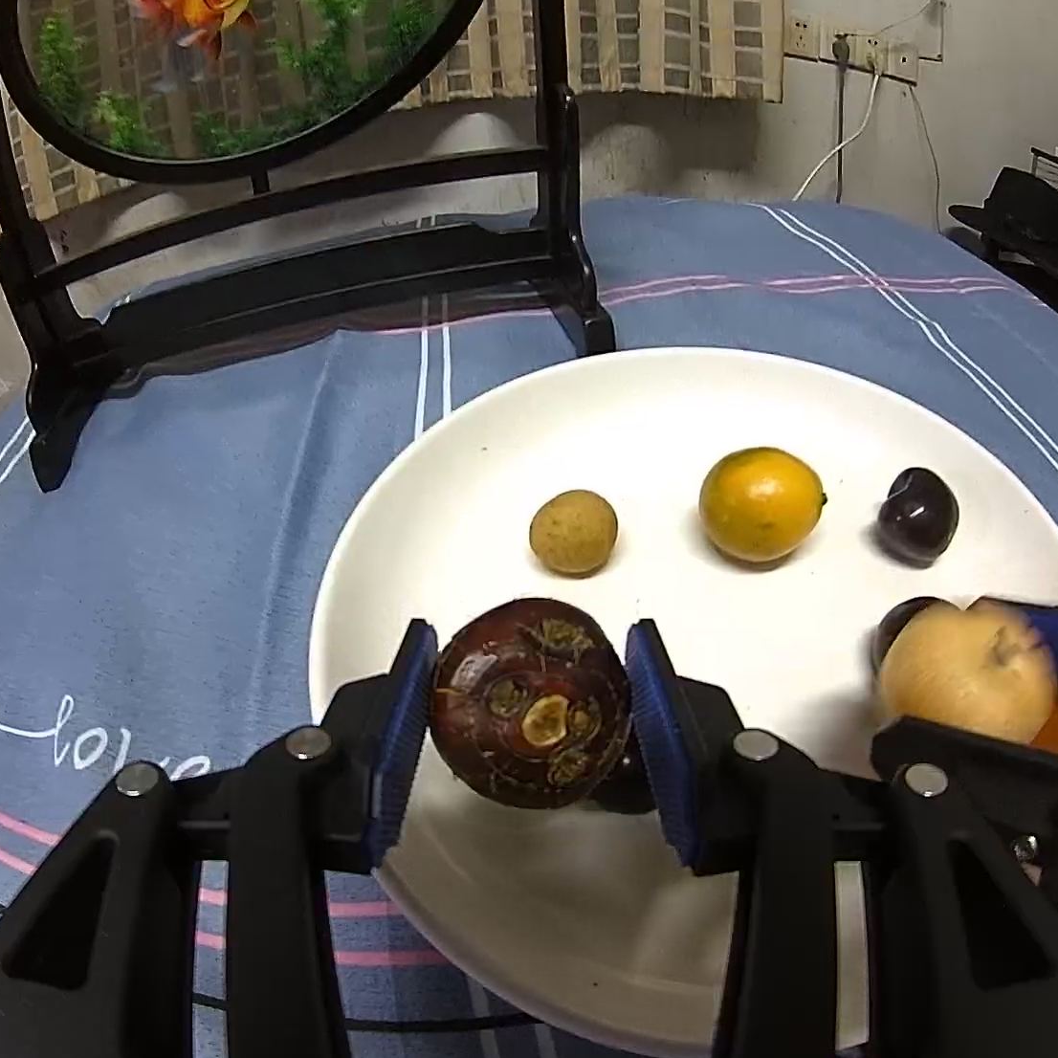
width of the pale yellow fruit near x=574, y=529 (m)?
0.028 metres
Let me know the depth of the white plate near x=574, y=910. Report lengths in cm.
11.1 centimetres
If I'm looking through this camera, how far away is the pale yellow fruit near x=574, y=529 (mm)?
183 millimetres
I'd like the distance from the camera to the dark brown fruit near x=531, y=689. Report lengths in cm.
10.5 centimetres
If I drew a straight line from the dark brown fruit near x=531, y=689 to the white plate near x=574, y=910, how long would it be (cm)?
6.3 centimetres
